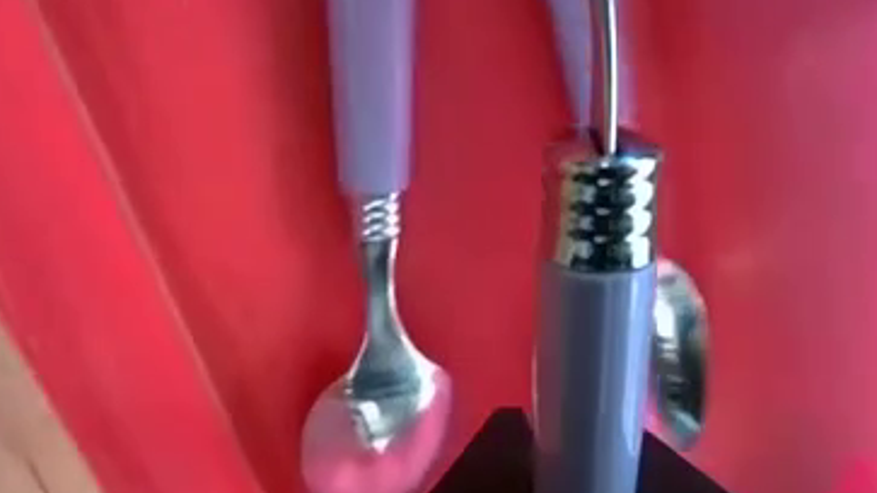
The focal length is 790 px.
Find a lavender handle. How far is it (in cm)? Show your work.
Pixel: (375, 158)
Edges: (332, 33), (411, 33)
Size in pixels = 411 − 332 = 79 px
Actual size ≈ 1.4 cm
Depth = focal length × actual size ÷ size in pixels = 790 × 1.4 ÷ 79 = 14.0 cm
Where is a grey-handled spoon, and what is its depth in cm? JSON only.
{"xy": [375, 426], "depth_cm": 16.4}
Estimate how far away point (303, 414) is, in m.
0.166
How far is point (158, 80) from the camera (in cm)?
13.5
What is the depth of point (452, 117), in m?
0.156
